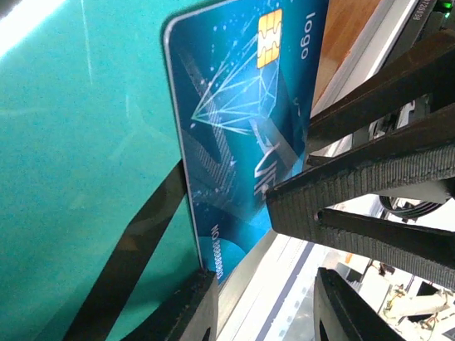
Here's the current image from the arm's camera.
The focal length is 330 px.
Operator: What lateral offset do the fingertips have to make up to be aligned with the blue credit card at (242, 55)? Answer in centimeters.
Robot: 0.5 to the left
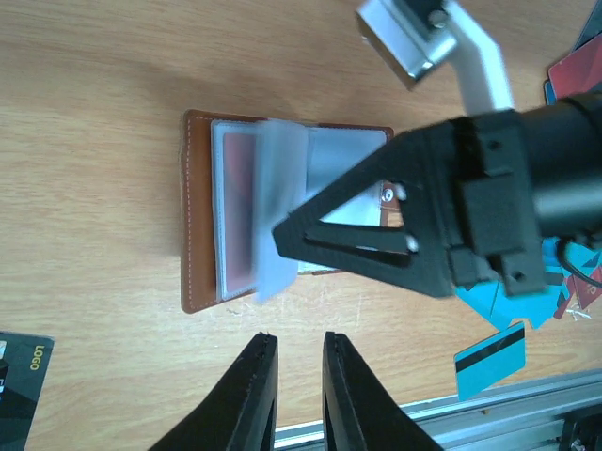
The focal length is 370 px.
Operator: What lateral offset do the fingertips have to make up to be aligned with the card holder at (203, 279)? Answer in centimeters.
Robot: 5.1 to the left
